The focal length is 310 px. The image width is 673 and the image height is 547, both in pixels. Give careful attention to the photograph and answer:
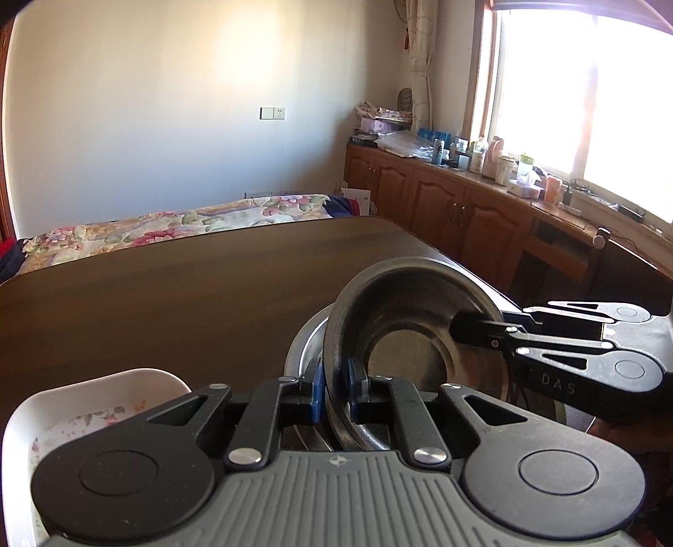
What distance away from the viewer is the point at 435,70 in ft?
5.442

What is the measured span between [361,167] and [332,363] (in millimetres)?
2138

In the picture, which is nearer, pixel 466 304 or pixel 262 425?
pixel 262 425

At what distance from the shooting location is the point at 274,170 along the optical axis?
2.029 metres

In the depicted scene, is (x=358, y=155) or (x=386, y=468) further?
(x=358, y=155)

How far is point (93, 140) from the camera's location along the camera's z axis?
4.261ft

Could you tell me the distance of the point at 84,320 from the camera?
0.243m

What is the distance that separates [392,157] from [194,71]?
136.1 cm

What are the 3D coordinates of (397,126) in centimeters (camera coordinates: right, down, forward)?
(39.9, -115.5, 191.8)

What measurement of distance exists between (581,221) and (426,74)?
1.383 metres

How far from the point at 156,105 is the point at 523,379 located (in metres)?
2.113

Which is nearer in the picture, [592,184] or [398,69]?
[592,184]

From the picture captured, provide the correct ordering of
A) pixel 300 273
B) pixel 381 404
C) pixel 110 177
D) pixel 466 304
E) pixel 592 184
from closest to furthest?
1. pixel 381 404
2. pixel 466 304
3. pixel 300 273
4. pixel 592 184
5. pixel 110 177

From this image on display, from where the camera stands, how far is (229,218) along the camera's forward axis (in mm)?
1191

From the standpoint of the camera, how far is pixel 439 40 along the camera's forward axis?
1.529 metres

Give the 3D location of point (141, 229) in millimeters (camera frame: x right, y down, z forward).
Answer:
(-789, -255, 1053)

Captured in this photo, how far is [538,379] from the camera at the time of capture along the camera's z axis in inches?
5.14

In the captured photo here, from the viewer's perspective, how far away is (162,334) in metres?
0.249

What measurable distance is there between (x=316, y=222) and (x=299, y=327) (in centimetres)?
26.4

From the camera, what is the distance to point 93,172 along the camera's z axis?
1400mm

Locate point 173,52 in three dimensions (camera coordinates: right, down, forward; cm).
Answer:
(-100.3, -145.3, 126.1)

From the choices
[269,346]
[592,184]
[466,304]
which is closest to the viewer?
[466,304]

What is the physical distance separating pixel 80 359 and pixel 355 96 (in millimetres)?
2337
